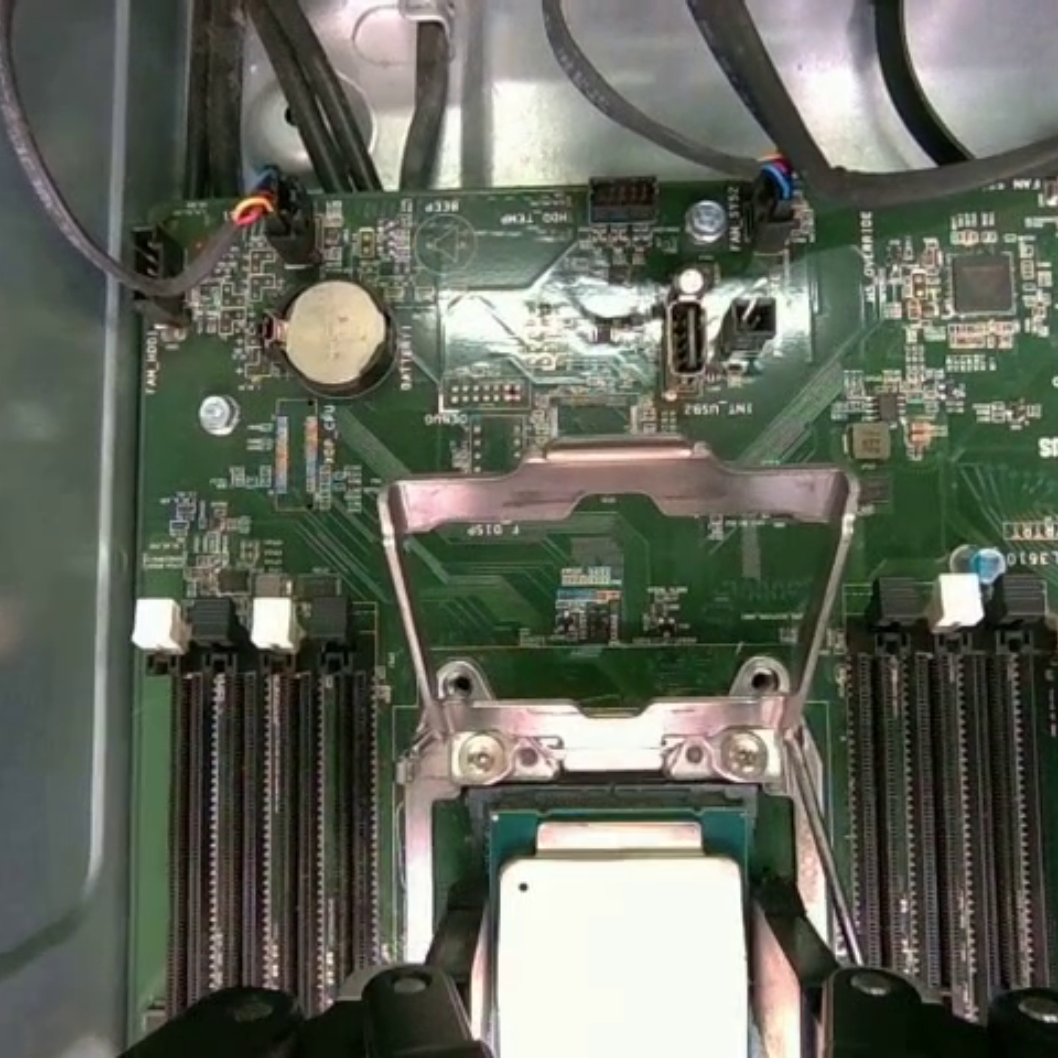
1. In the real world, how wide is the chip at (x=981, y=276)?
1.1 cm
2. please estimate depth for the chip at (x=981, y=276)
16.4 cm
